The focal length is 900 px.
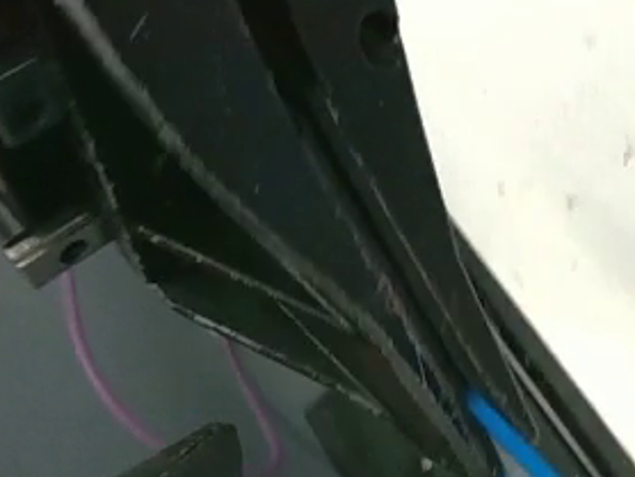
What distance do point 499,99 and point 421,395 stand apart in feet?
1.488

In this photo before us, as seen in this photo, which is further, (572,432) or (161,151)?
(572,432)

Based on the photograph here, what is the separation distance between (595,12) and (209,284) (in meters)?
0.442

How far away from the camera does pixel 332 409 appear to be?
0.590 meters

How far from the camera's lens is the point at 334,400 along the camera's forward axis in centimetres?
59.1

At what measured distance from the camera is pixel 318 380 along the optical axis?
17.9 centimetres

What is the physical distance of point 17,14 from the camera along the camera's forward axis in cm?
13.4

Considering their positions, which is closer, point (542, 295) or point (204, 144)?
point (204, 144)

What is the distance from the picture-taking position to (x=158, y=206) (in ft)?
0.554

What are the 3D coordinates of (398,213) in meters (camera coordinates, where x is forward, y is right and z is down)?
(0.147, 0.013, -0.004)

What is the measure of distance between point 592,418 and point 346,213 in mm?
386

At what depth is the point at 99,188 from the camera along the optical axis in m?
0.171

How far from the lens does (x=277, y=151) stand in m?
0.138

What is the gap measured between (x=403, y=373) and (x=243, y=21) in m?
0.062

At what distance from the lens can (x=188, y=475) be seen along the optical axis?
0.122 metres

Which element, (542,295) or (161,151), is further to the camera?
(542,295)

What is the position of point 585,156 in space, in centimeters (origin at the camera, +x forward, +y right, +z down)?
(53.1, 16.1, -5.0)

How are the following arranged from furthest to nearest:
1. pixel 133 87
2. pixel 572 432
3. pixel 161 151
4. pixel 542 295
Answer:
pixel 542 295 → pixel 572 432 → pixel 161 151 → pixel 133 87

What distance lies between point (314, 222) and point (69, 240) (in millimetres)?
61

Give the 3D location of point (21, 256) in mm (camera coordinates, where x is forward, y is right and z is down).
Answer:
(181, -55, 4)

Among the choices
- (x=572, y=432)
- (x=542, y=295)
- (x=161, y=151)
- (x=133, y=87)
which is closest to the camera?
(x=133, y=87)

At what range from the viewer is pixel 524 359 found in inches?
20.47

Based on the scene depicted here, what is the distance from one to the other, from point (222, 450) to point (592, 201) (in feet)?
1.387
